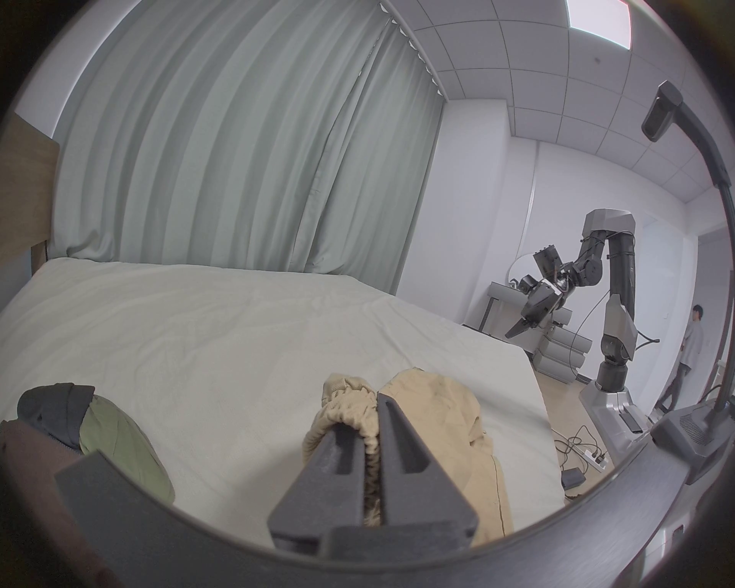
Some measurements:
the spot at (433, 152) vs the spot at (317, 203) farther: spot at (433, 152)
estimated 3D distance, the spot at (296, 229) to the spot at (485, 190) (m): 1.90
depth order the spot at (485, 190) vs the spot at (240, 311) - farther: spot at (485, 190)
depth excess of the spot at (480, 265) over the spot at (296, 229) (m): 0.99
